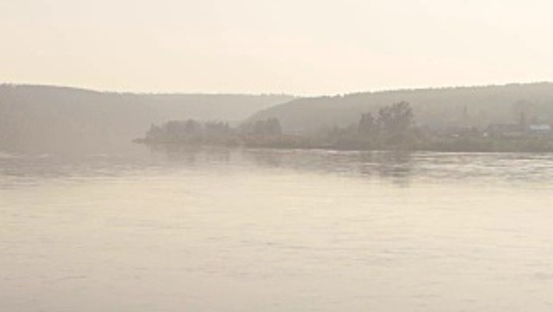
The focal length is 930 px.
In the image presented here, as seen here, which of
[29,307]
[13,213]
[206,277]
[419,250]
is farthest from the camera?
[13,213]

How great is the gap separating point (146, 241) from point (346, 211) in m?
22.5

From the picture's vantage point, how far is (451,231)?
62204 mm

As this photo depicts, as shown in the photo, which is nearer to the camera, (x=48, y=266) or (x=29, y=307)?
(x=29, y=307)

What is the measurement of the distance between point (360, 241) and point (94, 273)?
1885cm

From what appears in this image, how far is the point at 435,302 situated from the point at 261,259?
12.7 meters

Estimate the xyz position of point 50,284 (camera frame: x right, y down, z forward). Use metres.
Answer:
(-9.96, 5.68, 40.40)

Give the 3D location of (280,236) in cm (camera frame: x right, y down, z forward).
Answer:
(25, 509, 5905)

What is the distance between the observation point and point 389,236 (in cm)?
5930

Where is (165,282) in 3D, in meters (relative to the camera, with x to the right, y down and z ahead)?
(-5.01, 5.74, 41.91)

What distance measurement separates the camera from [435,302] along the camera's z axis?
39132 mm

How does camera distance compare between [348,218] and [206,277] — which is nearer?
[206,277]

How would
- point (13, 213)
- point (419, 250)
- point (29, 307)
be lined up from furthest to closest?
point (13, 213) > point (419, 250) > point (29, 307)

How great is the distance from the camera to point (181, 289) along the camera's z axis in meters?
40.2

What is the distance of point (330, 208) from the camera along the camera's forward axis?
248ft

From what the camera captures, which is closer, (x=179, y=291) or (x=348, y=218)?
(x=179, y=291)

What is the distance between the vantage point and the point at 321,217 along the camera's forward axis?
69.3 metres

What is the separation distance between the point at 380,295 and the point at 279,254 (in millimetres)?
12036

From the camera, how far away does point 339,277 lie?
1740 inches

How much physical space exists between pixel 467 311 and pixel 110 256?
2037 centimetres

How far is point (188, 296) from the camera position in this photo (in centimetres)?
3874

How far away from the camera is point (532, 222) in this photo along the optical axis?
67.5 m

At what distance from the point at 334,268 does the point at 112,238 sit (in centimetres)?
1581
